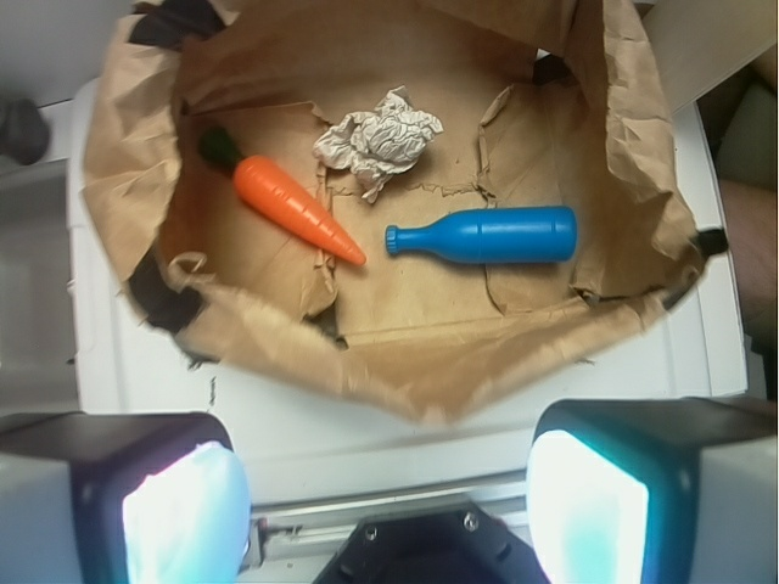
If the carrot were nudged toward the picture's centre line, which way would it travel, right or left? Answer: Right
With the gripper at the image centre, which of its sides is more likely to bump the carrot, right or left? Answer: Left
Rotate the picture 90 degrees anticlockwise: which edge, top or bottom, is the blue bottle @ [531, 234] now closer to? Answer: Top
